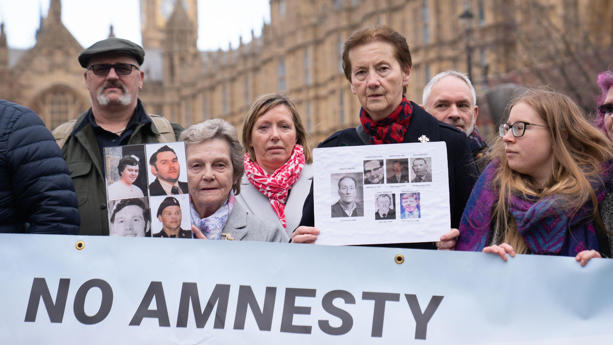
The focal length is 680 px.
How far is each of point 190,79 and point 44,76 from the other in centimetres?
1355

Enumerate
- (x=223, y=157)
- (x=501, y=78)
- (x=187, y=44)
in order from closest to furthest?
1. (x=223, y=157)
2. (x=501, y=78)
3. (x=187, y=44)

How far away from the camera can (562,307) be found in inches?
123

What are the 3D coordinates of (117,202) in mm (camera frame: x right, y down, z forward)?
(-962, 152, 3469)

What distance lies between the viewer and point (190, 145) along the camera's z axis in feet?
12.5

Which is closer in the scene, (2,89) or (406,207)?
(406,207)

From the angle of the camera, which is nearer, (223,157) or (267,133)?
(223,157)

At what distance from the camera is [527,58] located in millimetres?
20359

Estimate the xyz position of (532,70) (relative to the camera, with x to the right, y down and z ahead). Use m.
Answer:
(5.96, -2.67, 17.95)

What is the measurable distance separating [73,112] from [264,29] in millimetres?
24726

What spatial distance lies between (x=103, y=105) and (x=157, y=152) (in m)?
1.58

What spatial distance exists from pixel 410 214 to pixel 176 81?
69.4 meters

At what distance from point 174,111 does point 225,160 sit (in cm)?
6658

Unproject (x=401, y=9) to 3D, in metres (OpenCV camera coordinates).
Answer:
(4.45, -7.63, 32.03)

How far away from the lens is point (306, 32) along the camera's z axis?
139 ft

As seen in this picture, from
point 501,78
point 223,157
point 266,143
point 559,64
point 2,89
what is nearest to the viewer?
point 223,157

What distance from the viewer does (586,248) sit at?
123 inches

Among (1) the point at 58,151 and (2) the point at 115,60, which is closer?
(1) the point at 58,151

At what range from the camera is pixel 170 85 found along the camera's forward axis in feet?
230

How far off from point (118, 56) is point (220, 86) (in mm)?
55532

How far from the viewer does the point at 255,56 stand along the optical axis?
2084 inches

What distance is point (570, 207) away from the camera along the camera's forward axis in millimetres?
3053

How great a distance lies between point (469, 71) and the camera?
1600 centimetres
